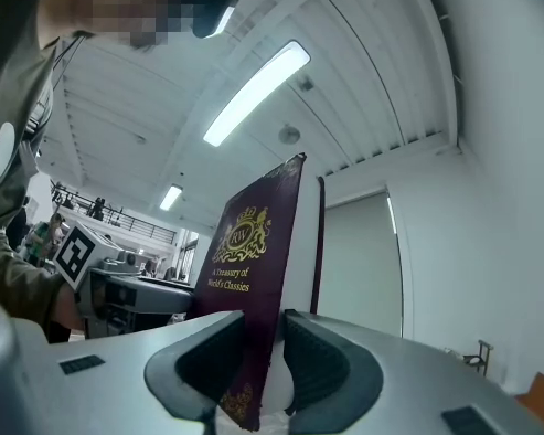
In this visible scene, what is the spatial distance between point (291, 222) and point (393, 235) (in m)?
1.826

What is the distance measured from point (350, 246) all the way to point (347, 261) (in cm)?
16.6

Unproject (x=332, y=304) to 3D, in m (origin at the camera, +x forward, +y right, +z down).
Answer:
(1.642, 0.678, 0.942)

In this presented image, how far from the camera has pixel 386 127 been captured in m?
1.482

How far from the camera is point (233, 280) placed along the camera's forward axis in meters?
0.122

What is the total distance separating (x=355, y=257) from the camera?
1.680 meters

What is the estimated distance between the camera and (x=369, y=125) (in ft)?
4.956

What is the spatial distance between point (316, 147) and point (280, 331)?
2.029 m

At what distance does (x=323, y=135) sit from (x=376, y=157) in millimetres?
714

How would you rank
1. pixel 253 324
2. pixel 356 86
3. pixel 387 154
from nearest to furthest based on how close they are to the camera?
pixel 253 324 → pixel 356 86 → pixel 387 154

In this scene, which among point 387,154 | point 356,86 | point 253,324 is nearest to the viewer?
point 253,324

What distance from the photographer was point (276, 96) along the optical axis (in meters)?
1.371

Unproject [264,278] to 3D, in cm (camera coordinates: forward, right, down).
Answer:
(11.0, -0.5, 4.2)

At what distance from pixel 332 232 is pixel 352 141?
107.6 cm

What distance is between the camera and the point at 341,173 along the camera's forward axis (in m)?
2.070

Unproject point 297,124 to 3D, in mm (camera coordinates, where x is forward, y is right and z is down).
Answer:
(1618, 267, -968)

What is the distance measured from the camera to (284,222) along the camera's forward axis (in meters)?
0.124

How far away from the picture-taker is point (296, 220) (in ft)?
0.400

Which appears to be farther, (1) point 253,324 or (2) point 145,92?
(2) point 145,92

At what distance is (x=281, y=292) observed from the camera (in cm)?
9.9

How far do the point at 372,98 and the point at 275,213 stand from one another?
1.856 meters

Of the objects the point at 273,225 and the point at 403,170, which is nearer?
the point at 273,225
